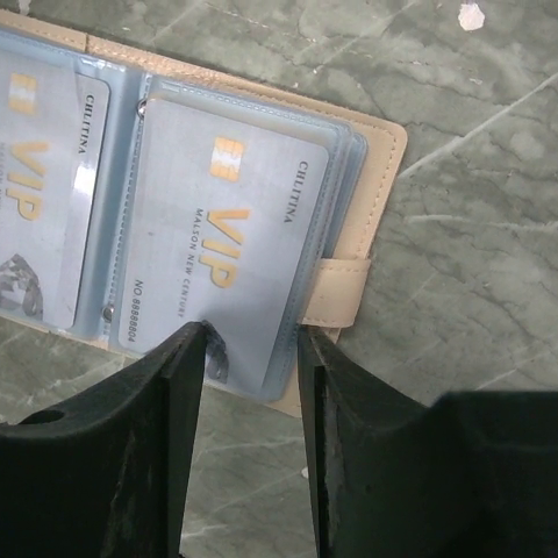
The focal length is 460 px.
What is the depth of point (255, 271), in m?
0.142
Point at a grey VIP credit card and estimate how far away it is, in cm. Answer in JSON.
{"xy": [20, 121], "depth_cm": 14.3}
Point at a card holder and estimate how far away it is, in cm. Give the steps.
Location: (117, 204)
Edges: (81, 339), (156, 75)
Apparent span = sqrt((156 - 81)^2 + (339 - 75)^2) = 274 px
Real span: about 9.6 cm
Depth = focal length * real span / apparent span = 460 * 9.6 / 274 = 16.1 cm
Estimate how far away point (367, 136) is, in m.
0.138
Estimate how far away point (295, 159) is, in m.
0.131
